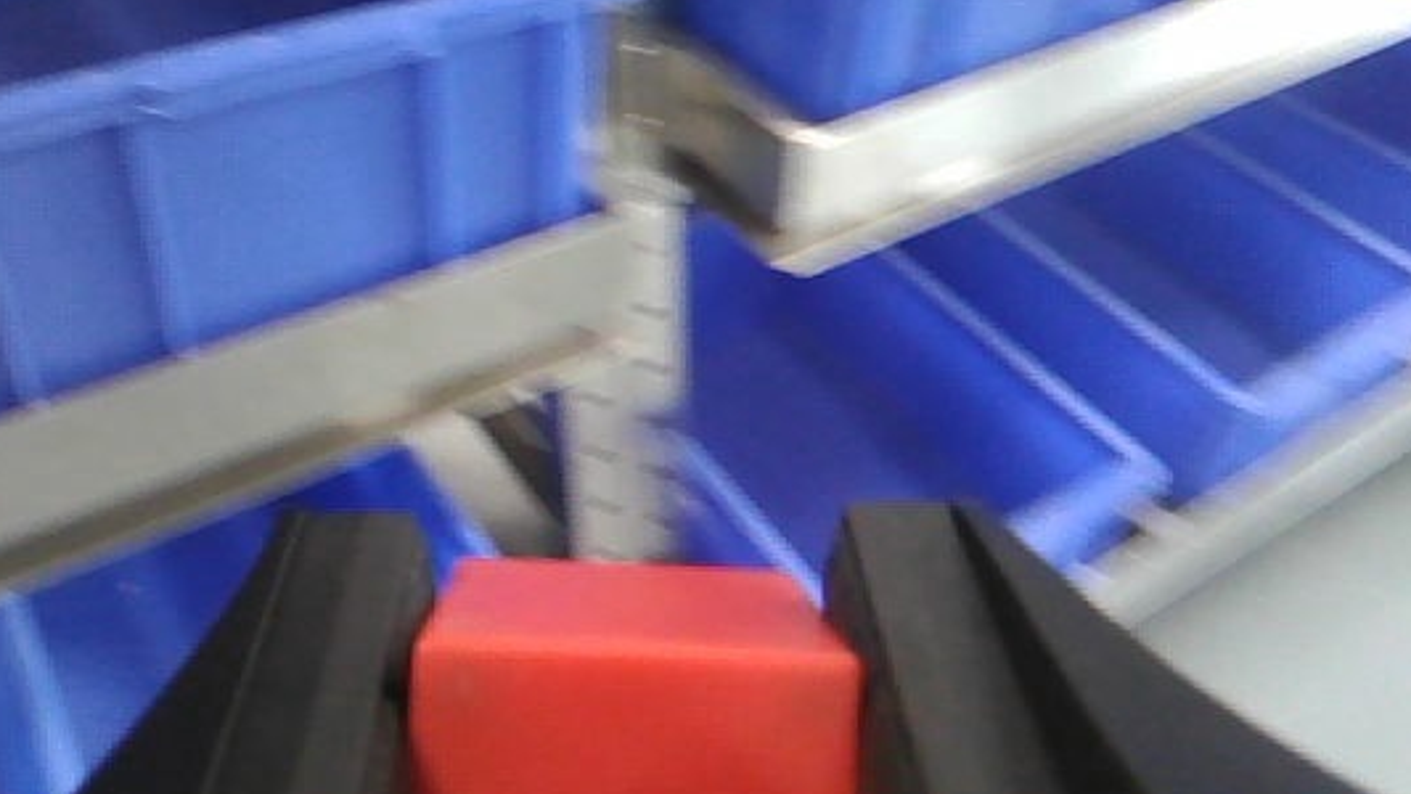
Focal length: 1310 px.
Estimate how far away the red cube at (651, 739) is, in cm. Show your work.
Actual size ≈ 3.3 cm
Edge pixels: (411, 739), (856, 739)
Size in pixels = 856 − 411 = 445 px
Distance = focal length × actual size ÷ size in pixels = 1310 × 3.3 ÷ 445 = 9.7 cm
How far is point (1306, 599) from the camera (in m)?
1.481
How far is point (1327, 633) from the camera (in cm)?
143.3
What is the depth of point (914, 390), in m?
1.330
